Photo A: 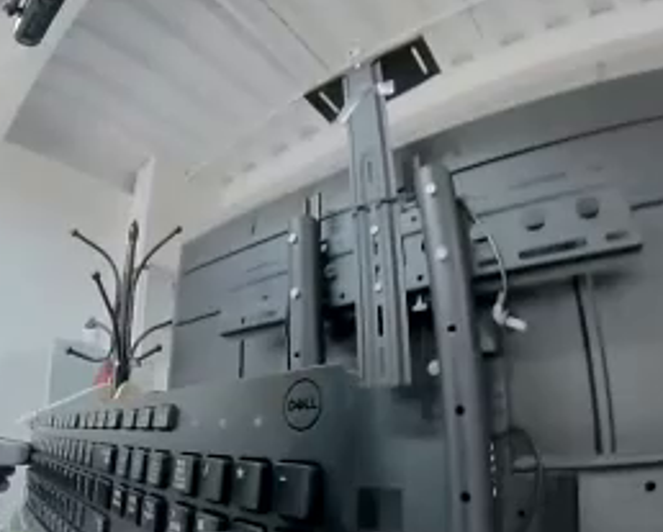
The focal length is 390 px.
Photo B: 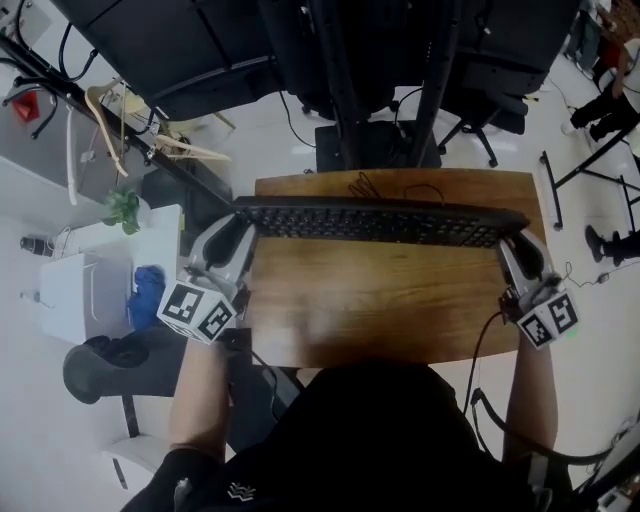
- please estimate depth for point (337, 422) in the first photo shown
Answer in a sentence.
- Point (337, 422) in the first photo shown sits about 0.3 feet away.
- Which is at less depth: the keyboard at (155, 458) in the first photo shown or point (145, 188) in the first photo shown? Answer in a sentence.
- The keyboard at (155, 458) in the first photo shown sits closer.
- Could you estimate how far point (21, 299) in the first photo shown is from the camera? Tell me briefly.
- Roughly 5.3 feet from the viewpoint.
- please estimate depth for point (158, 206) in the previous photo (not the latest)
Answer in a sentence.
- The depth is 7.6 feet.
